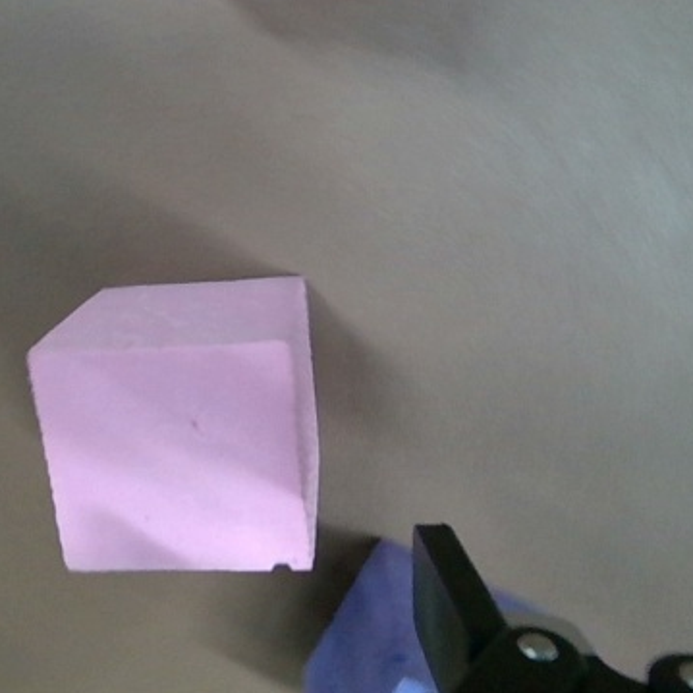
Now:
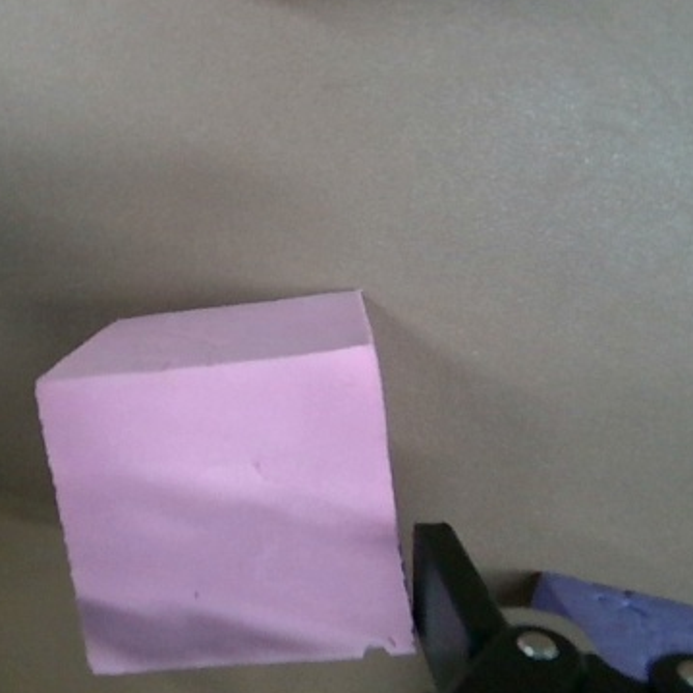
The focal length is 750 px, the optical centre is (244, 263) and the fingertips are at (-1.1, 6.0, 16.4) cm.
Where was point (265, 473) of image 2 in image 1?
[202, 431]
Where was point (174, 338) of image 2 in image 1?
[143, 315]
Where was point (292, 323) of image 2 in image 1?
[239, 308]
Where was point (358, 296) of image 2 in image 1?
[300, 282]
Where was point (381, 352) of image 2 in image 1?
[311, 332]
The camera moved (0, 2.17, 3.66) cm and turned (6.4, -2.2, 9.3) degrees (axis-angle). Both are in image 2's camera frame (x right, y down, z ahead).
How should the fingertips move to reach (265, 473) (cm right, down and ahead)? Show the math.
Same point in image 1: (202, 431)
Lens distortion: small
Corrected for the turn = (202, 431) rotated by (-6.4, 2.2, -9.3) degrees = (265, 524)
Shift in y = 524 - 473 = 51 px
Pixels from centre = 524 - 263 = 261 px
Depth = (focal length * move down - pixels from centre * move ahead) / shift = (750 * 2.17 - 261 * 3.66) / 51 = (1627.5 - 955.26) / 51 = 672.24 / 51 = 13.2 cm
Right of the camera = (x - centre x) * depth / focal length = (265 - 244) * 13.2 / 750 = 0.4 cm
Down from the camera = (y - centre y) * depth / focal length = (473 - 263) * 13.2 / 750 = 3.7 cm
From the fingertips = (right, down, depth) - fingertips = (0.4, 3.7, 13.2) - (-1.1, 6.0, 16.4) = (1.5, -2.3, -3.2) cm
If I closed now, would that point be between the fingertips? no
